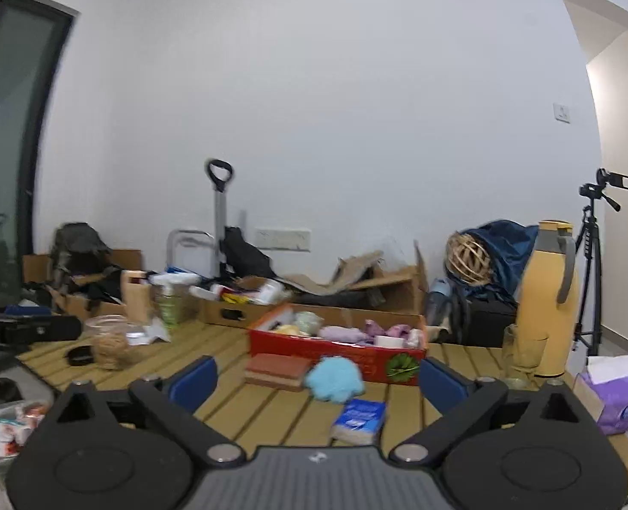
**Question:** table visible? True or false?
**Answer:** True.

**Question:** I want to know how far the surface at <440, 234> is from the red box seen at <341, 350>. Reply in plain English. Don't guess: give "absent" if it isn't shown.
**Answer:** It comes to 884 mm.

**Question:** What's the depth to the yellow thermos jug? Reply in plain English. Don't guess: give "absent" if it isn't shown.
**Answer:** About 483 mm from the camera.

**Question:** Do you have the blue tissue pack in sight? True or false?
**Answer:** True.

